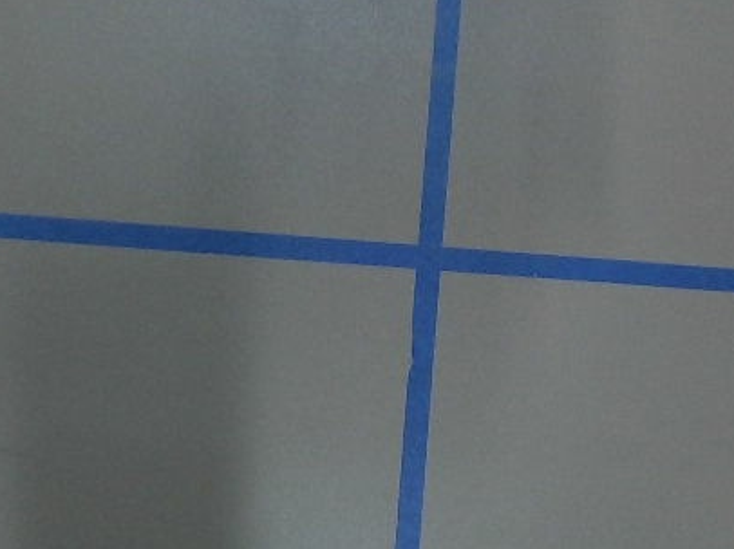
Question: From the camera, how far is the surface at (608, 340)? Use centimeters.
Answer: Approx. 34.3 cm

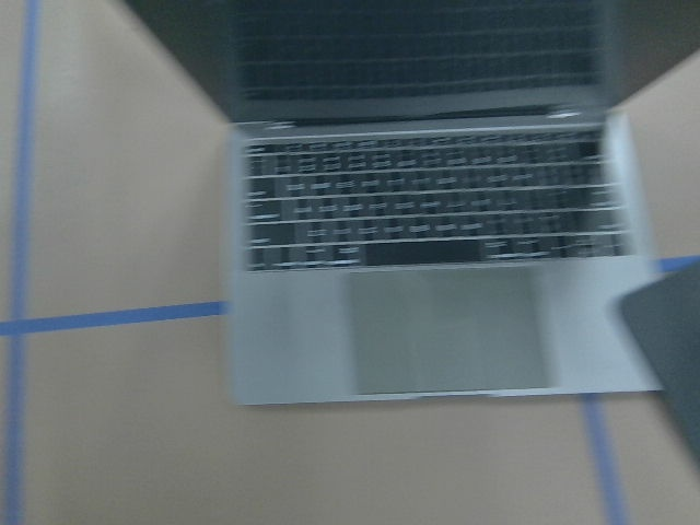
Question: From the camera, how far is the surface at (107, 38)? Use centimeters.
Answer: Approx. 41.6 cm

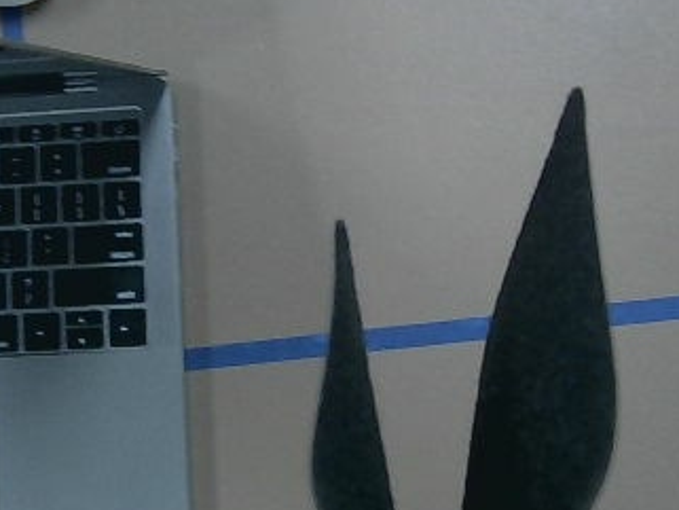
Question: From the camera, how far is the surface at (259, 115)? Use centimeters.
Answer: Approx. 43.8 cm

